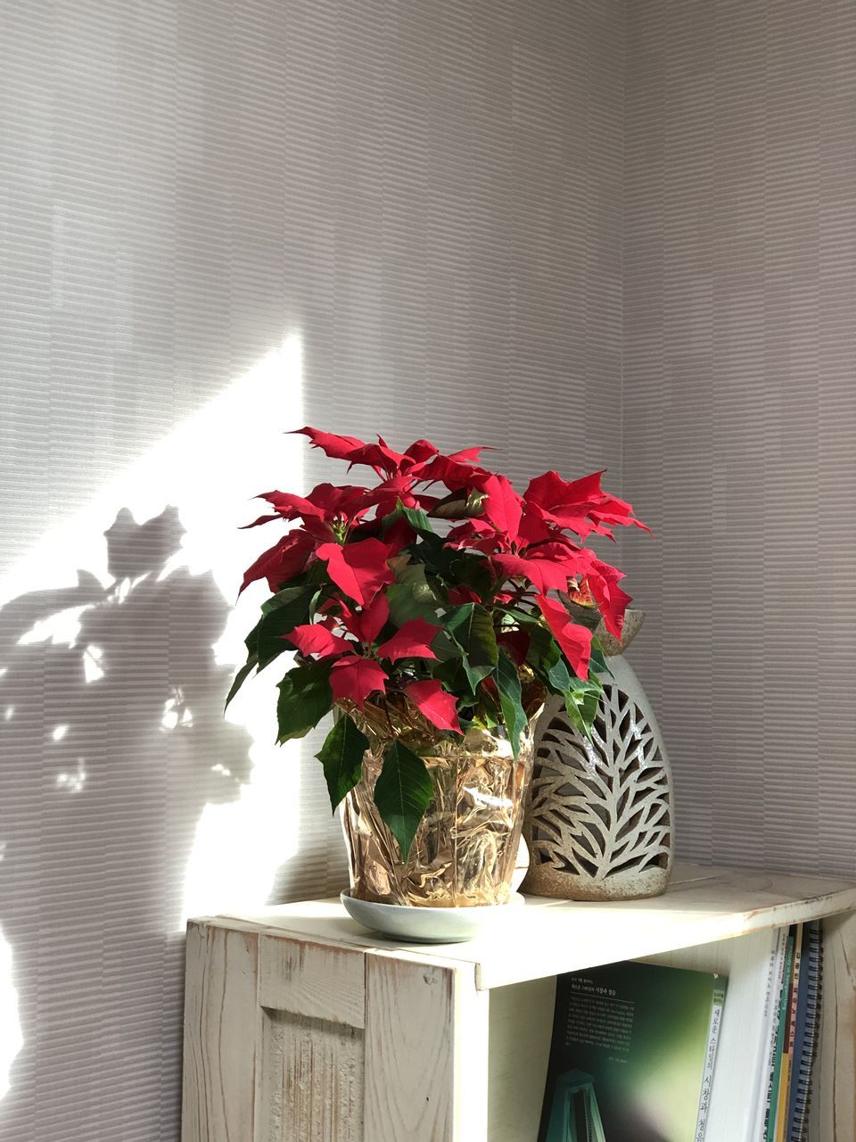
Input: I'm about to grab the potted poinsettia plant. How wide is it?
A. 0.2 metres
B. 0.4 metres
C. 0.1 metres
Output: B
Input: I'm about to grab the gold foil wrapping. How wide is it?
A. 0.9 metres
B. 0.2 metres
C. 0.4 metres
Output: B
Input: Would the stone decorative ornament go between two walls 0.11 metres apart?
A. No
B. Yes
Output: A
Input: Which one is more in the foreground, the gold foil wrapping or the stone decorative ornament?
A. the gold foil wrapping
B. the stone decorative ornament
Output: A
